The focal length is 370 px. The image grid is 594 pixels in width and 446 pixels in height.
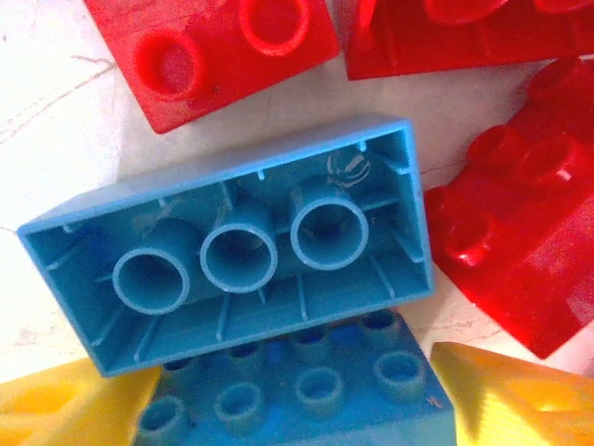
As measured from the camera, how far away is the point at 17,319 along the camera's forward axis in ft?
0.29

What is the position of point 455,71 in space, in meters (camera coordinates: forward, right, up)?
(0.073, 0.033, 0.031)

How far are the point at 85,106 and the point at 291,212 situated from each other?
0.05 m

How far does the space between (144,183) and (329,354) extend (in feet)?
0.17

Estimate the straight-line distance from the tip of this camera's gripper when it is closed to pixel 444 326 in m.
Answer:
0.04

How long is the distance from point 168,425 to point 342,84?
7.3 centimetres

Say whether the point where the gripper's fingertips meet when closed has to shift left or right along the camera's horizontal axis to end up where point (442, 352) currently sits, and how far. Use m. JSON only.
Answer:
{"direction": "right", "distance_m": 0.034}

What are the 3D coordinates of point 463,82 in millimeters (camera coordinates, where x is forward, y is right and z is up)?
(74, 35, 29)

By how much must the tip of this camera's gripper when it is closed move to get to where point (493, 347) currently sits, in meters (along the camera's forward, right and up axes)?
(0.007, 0.055, 0.001)

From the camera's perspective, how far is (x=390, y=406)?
65 mm

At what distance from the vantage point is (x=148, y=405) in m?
0.07

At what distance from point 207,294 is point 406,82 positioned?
6.0 centimetres

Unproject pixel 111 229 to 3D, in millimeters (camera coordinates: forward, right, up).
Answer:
(74, -37, -1)

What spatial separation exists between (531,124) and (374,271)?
0.132ft

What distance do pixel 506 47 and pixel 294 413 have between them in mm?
74

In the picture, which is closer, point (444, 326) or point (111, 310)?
point (111, 310)

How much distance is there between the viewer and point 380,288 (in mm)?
67

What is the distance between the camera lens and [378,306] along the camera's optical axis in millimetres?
64

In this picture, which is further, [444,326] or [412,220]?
[444,326]

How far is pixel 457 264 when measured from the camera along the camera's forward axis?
0.06 m

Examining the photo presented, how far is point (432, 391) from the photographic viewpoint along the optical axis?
67mm

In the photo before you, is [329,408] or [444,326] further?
[444,326]

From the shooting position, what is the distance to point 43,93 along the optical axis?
2.81 inches

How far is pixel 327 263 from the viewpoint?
0.06m
